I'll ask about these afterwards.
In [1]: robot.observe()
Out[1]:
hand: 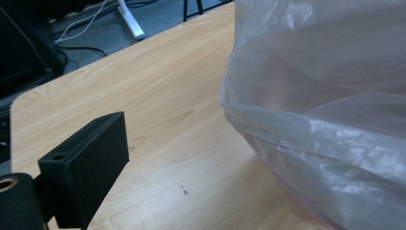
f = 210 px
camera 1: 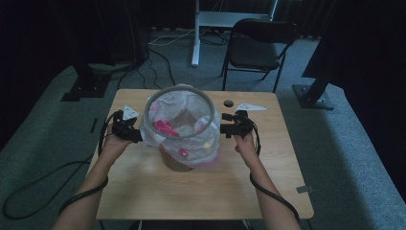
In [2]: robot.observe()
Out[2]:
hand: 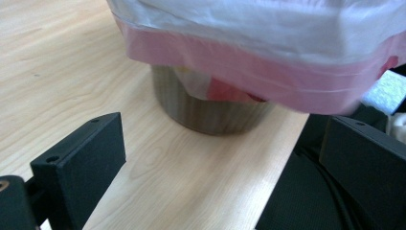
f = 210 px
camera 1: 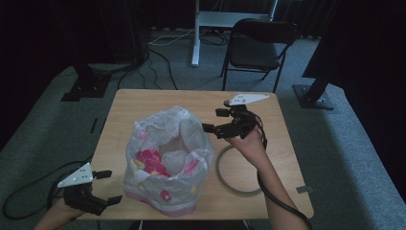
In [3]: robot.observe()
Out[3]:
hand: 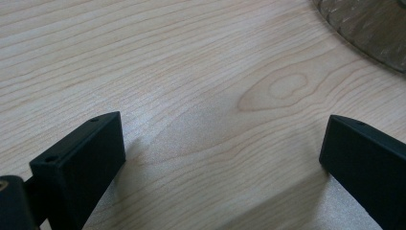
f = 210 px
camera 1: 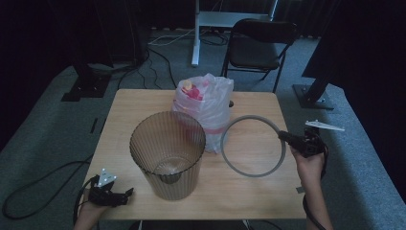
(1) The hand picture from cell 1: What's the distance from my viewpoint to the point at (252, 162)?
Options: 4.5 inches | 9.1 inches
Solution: 9.1 inches
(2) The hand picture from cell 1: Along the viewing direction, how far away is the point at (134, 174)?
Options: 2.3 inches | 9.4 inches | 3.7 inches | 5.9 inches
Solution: 9.4 inches
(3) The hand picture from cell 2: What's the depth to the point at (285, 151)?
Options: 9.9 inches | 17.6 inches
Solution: 9.9 inches
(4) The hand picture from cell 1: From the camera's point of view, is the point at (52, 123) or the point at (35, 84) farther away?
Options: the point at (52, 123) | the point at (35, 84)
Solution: the point at (35, 84)
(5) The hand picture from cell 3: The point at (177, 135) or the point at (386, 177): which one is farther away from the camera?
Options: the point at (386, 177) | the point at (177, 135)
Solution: the point at (177, 135)
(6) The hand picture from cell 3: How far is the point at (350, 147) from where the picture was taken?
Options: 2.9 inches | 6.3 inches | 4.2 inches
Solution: 2.9 inches
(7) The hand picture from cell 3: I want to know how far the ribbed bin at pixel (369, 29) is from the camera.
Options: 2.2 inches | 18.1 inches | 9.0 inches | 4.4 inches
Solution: 4.4 inches
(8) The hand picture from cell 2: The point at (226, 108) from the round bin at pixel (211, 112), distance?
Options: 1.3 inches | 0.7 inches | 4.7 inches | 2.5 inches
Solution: 0.7 inches
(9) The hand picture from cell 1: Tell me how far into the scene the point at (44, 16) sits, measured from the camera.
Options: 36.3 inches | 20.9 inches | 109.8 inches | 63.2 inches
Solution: 63.2 inches
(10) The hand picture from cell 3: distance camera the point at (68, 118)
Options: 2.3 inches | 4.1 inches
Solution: 4.1 inches
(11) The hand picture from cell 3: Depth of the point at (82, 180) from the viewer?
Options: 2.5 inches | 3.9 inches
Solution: 2.5 inches
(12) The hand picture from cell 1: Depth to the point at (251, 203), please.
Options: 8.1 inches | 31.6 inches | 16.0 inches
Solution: 8.1 inches
